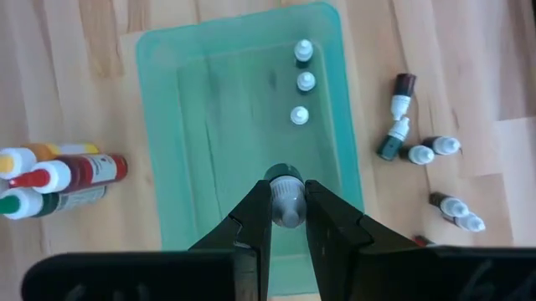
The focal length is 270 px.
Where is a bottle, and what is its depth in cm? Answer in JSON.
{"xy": [69, 174], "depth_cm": 24.0}
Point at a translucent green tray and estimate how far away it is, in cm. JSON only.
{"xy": [219, 71], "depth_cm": 31.0}
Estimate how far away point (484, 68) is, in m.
0.28
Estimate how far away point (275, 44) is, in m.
0.30
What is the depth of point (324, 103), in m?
0.30
